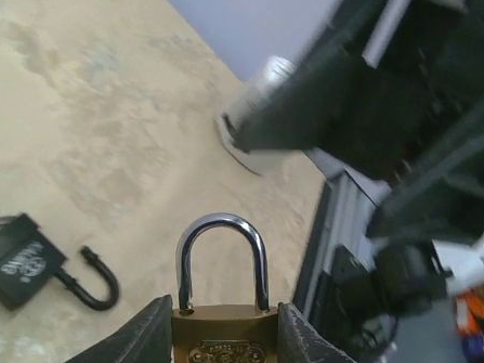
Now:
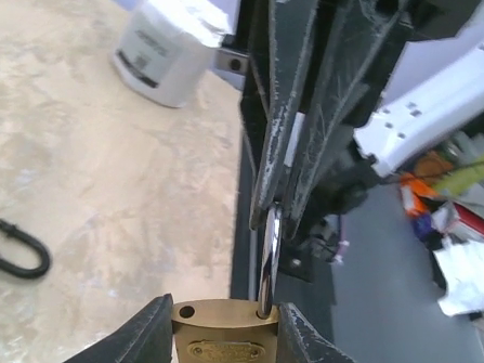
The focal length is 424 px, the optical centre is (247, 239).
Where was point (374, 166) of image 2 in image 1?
[447, 280]
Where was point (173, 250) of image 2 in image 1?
hidden
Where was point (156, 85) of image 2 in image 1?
[248, 151]
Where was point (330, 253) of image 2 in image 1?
[377, 353]
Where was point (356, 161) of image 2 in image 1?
[430, 272]
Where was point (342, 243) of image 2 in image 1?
[391, 345]
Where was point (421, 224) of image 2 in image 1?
[472, 344]
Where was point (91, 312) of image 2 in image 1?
hidden
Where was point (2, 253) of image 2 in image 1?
[80, 279]
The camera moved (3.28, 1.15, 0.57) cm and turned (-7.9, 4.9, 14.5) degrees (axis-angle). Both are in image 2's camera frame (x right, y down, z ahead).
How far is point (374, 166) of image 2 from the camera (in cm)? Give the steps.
In image 1: (447, 280)
Lens distortion: small
Corrected for the turn = (447, 280) rotated by (7.9, -4.9, -14.5) degrees = (402, 176)
Disparity in x = 402 - 374 = 28 px
Pixels from centre = 402 - 247 = 155 px
Depth = (focal length * move right - pixels from centre * move ahead) / disparity = (424 * 3.28 - 155 * 0.57) / 28 = (1390.72 - 88.35) / 28 = 1302.37 / 28 = 46.5 cm
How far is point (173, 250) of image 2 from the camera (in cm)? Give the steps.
In image 1: hidden, so can't triangulate
Depth ~ 43.9 cm
